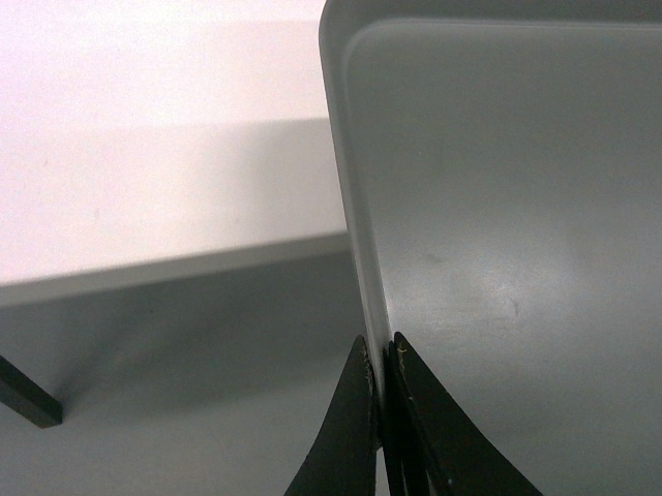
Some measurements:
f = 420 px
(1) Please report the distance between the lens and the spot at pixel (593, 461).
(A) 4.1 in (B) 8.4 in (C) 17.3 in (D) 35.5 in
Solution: (A)
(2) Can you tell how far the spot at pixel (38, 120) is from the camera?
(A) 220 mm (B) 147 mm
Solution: (A)
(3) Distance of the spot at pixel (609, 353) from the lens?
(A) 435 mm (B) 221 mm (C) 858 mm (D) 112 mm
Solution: (D)
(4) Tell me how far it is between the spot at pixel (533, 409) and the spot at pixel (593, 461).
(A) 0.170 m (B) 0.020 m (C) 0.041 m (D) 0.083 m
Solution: (B)
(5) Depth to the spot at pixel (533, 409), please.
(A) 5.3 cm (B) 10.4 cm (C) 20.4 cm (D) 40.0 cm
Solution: (B)
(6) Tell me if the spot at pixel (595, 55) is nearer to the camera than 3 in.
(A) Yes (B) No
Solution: (B)
